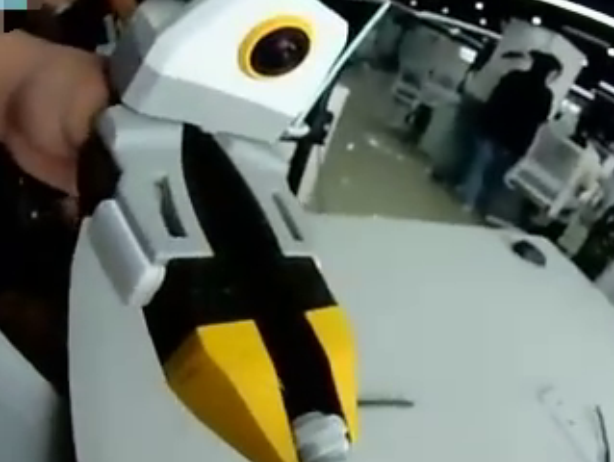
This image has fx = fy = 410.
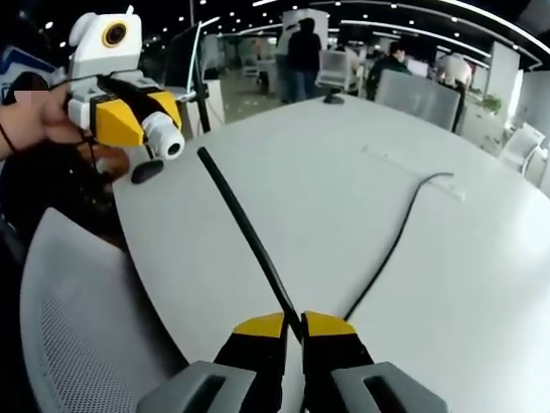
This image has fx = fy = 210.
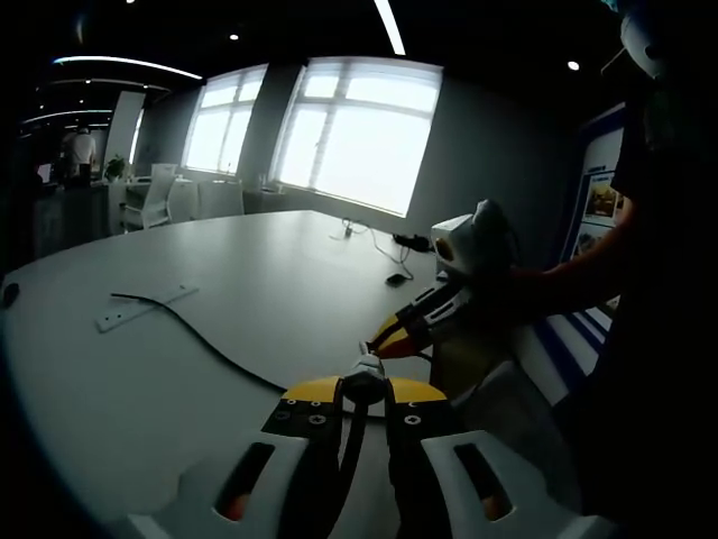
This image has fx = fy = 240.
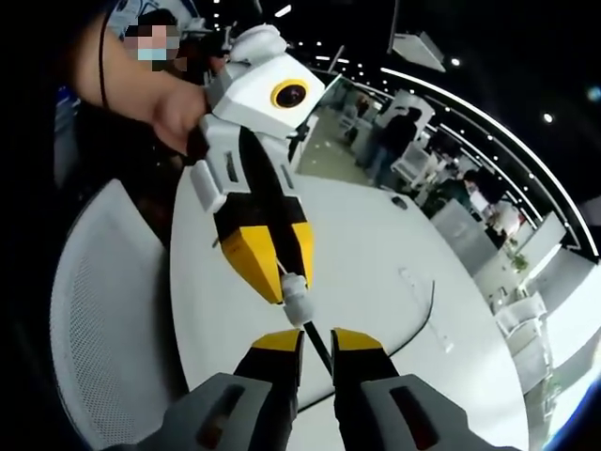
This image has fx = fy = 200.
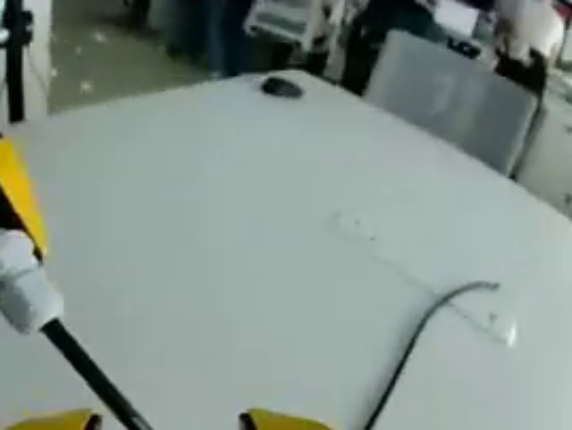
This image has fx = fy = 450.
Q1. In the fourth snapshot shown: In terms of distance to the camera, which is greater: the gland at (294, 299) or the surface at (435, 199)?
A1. The surface at (435, 199).

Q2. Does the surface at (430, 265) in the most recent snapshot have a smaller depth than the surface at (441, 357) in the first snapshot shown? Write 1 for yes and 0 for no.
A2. 0

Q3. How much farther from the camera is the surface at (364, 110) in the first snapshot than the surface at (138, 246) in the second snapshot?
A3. 436.3 cm.

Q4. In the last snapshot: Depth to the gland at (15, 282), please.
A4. 10.3 cm.

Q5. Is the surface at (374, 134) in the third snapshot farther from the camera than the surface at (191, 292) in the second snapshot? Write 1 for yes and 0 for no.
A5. 1

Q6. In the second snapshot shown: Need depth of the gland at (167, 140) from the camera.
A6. 10.2 cm.

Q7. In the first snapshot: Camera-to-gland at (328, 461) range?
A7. 10.4 cm.

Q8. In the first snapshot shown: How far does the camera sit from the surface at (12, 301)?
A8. 58.6 cm.

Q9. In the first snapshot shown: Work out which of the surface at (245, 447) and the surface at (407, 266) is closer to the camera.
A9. The surface at (245, 447).

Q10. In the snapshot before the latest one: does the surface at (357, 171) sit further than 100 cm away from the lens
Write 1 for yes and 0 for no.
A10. 1

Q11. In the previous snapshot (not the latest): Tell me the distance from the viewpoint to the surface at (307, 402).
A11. 22.7 cm.

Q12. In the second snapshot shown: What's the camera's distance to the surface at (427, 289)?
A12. 23.0 cm.

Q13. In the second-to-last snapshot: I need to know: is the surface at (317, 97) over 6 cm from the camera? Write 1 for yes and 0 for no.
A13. 1

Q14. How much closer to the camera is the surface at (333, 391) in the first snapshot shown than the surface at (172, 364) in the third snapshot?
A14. 15.3 cm.

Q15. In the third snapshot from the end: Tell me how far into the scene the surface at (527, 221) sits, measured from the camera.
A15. 182.6 cm.

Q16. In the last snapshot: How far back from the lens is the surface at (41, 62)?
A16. 179.0 cm.

